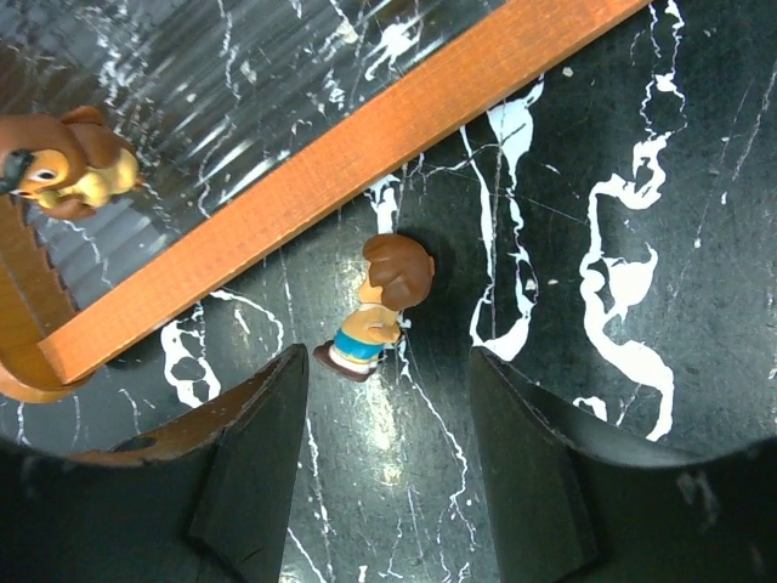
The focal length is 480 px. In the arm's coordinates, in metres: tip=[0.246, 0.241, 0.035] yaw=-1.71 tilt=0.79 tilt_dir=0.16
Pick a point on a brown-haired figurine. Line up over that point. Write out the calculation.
Brown-haired figurine: pixel (397, 284)
Where the gripper would land: (408, 342)
Error right in the picture ≈ 0.002 m
Error up in the picture ≈ 0.022 m
Picture right, in the arm's axes = (cos(yaw), sin(yaw)) = (cos(-1.71), sin(-1.71)) = (-0.139, -0.990)
Picture up, in the arm's axes = (-sin(yaw), cos(yaw)) = (0.990, -0.139)
Move = error right × picture right + error up × picture up = 0.002 × (-0.139, -0.990) + 0.022 × (0.990, -0.139) = (0.022, -0.005) m
Goal = tip + move = (0.246, 0.241) + (0.022, -0.005) = (0.268, 0.236) m
Length of the move = √(0.022² + (-0.005)²) = 0.023 m
Already lined up (within 0.02 m)? 0.023 ≥ 0.02, so no
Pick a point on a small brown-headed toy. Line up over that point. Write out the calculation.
Small brown-headed toy: pixel (66, 163)
Where the gripper would land: (408, 342)
Error right in the picture ≈ -0.087 m
Error up in the picture ≈ 0.060 m
Picture right, in the arm's axes = (cos(yaw), sin(yaw)) = (cos(-1.71), sin(-1.71)) = (-0.139, -0.990)
Picture up, in the arm's axes = (-sin(yaw), cos(yaw)) = (0.990, -0.139)
Move = error right × picture right + error up × picture up = -0.087 × (-0.139, -0.990) + 0.060 × (0.990, -0.139) = (0.071, 0.078) m
Goal = tip + move = (0.246, 0.241) + (0.071, 0.078) = (0.317, 0.319) m
Length of the move = √(0.071² + 0.078²) = 0.105 m
Already lined up (within 0.02 m)? 0.105 ≥ 0.02, so no
